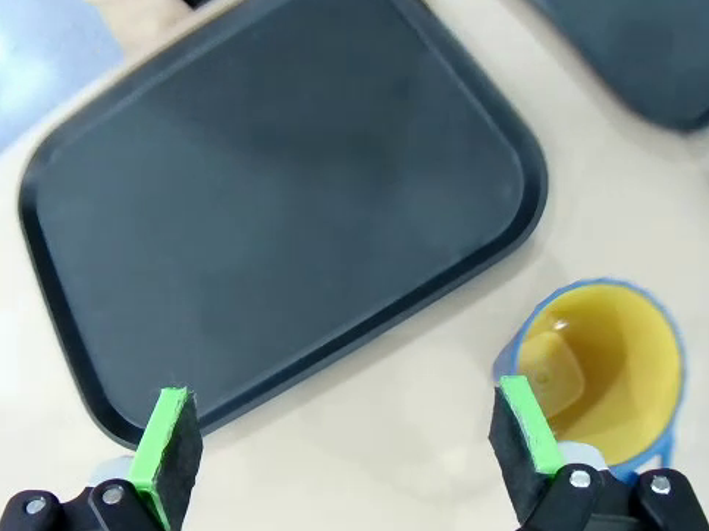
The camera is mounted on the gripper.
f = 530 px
Work out how far the mug near column 604, row 365 is from the camera's viewpoint. In cm, please. Number only. -> 26.8
What's the distance to the spot at pixel column 361, row 112 from the camera position, in cm? Number only. -> 34.8
What depth does the camera see the spot at pixel column 234, row 473 at, in cm? Number only. -> 31.5
Estimate the distance between the camera and the spot at pixel column 241, row 27. In cm, please. Number only. -> 37.4
